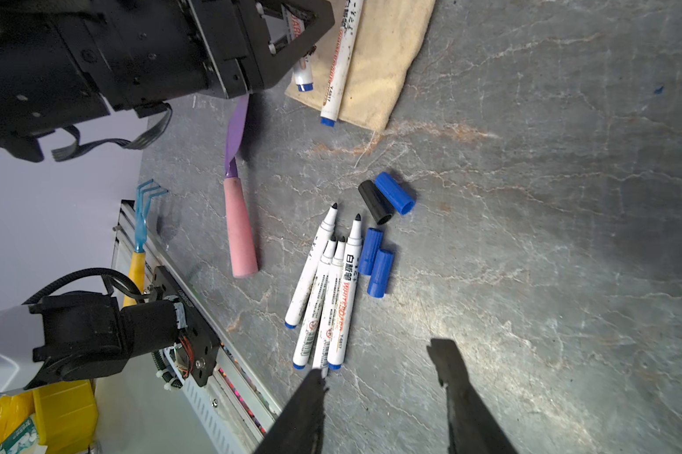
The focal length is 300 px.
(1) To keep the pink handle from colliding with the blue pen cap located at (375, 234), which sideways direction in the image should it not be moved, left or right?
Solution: right
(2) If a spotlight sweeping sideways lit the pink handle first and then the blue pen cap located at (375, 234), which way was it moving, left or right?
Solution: right
